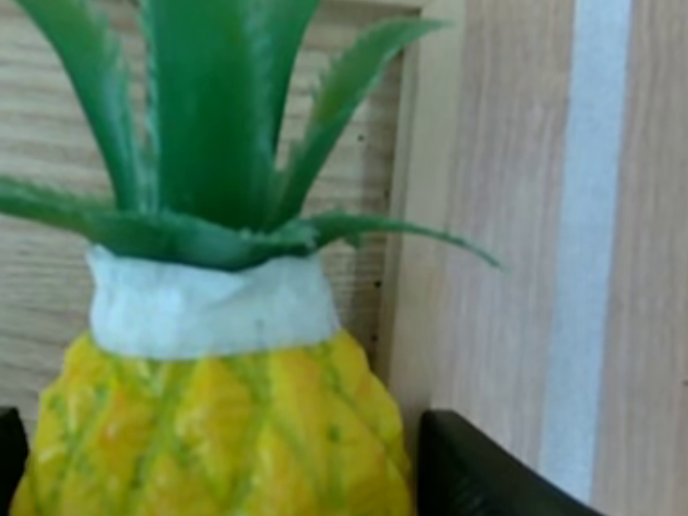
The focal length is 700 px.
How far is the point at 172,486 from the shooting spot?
0.079m

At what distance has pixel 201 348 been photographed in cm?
8.4

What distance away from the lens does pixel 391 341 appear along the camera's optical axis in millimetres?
125

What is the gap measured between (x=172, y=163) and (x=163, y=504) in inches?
1.55

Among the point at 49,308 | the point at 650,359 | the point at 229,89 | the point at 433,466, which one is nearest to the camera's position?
the point at 229,89

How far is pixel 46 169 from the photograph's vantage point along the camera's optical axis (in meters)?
0.131

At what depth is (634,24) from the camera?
0.151 m

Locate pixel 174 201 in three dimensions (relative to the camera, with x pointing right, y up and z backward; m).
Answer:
(-0.021, 0.007, -0.084)

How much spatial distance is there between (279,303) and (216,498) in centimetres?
2.4

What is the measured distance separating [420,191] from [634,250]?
57 millimetres

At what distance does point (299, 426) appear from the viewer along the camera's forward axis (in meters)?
0.083

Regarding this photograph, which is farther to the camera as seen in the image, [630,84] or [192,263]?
[630,84]

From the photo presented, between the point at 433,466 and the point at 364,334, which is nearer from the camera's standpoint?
the point at 433,466

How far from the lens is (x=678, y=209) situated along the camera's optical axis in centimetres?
15.3

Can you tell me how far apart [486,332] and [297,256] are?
69mm

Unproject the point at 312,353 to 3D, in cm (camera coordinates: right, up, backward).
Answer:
(-0.4, -1.2, -9.0)

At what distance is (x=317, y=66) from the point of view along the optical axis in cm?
13.5

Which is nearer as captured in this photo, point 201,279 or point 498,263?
point 201,279

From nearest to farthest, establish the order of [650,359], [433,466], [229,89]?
[229,89], [433,466], [650,359]

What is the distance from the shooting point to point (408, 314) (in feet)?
0.409

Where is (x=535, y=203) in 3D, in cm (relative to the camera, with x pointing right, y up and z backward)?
(4.0, 1.1, -14.9)

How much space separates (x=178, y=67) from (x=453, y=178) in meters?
0.083
